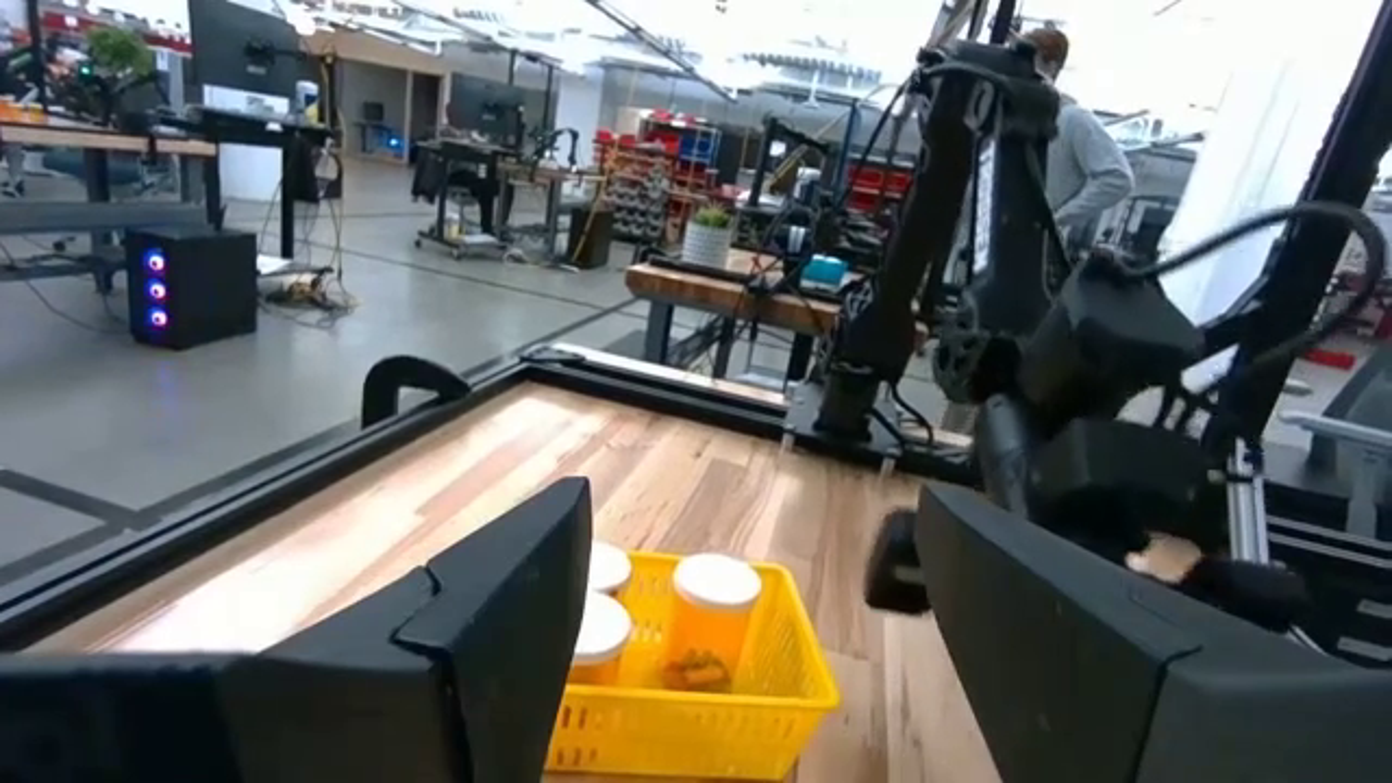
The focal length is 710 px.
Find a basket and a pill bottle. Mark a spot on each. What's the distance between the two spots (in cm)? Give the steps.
Basket: at (636, 729), depth ~ 30.5 cm
Pill bottle: at (718, 586), depth ~ 36.7 cm
Difference across the image ~ 6.0 cm
Depth difference = 36.7 - 30.5 = 6.2 cm
Distance = sqrt(difference across the image**2 + depth difference**2) = sqrt(6.0**2 + 6.2**2) = 8.6 cm
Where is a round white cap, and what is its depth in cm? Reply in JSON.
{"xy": [612, 568], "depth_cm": 36.5}
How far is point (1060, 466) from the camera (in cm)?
32.3
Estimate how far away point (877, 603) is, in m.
0.370
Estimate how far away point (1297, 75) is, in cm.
331.6
